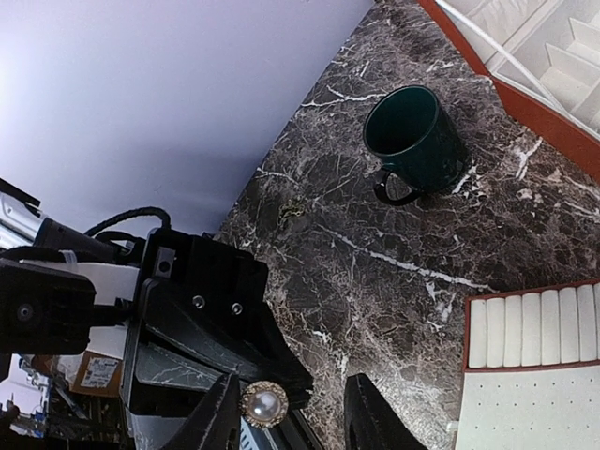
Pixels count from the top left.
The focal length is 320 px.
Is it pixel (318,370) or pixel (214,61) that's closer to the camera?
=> pixel (318,370)
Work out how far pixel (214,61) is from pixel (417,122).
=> 0.440 m
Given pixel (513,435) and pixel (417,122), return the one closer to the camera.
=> pixel (513,435)
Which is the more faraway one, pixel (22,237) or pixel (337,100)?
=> pixel (337,100)
